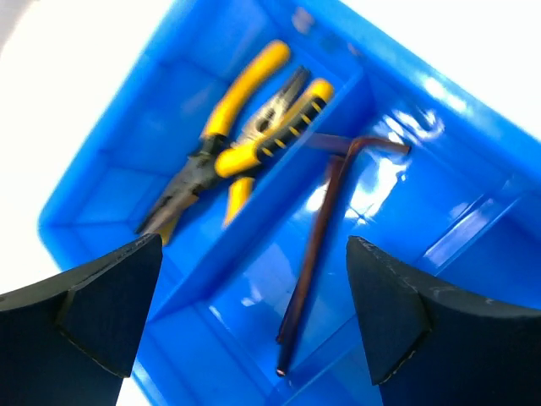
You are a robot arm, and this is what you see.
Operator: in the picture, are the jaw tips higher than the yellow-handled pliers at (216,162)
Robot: no
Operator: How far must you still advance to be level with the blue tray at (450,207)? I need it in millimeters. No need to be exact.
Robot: around 36 mm
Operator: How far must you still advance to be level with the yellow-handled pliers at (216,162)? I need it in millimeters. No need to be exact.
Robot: around 75 mm
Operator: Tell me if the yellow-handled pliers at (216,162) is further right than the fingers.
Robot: no
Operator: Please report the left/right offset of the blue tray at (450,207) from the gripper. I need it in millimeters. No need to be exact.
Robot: right 110 mm
